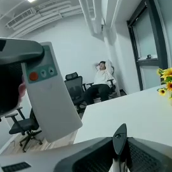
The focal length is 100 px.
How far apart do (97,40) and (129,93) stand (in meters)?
1.877

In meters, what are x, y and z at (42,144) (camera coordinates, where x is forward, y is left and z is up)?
(1.832, 0.954, -1.145)

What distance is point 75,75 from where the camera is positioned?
2.735 metres

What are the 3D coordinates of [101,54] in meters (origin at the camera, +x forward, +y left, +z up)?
(2.896, -0.454, 0.970)

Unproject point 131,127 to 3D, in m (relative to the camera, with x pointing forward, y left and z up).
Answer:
(0.293, -0.154, -0.150)

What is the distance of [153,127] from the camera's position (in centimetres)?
23.8

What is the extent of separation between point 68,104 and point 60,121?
3.0 cm

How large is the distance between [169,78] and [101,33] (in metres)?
2.967

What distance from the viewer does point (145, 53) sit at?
4.542ft

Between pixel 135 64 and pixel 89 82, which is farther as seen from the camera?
pixel 89 82

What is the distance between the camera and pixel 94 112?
54.0cm

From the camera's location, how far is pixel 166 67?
83.8cm

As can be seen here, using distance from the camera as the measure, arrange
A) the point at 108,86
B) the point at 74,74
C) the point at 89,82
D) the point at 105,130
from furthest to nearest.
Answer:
the point at 89,82
the point at 74,74
the point at 108,86
the point at 105,130

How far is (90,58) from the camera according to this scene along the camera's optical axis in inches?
117.53

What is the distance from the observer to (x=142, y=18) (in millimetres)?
1128

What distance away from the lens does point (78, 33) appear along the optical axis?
9.456 ft

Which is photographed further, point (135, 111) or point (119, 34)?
point (119, 34)

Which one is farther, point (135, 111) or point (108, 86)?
point (108, 86)

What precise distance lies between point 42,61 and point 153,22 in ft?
3.996

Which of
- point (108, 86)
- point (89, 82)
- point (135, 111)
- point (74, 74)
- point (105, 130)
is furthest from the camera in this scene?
point (89, 82)

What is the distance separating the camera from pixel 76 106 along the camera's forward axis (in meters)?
2.415

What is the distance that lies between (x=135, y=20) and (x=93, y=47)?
171.4 centimetres

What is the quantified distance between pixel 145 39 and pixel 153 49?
0.886 feet
